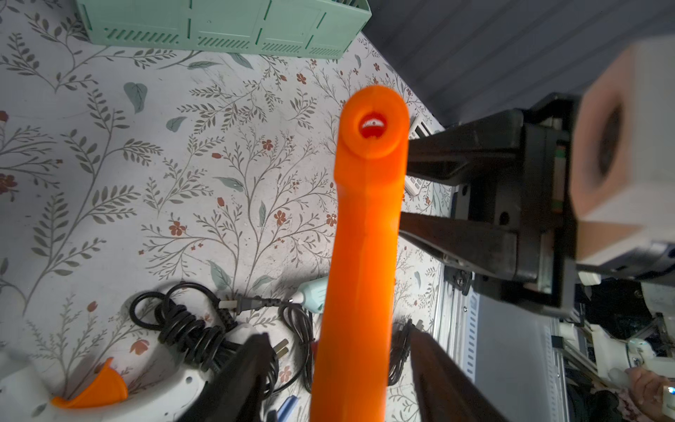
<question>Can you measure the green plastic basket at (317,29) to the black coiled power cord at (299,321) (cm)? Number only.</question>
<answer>36</answer>
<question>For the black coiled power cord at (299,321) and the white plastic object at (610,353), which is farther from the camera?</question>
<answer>white plastic object</answer>
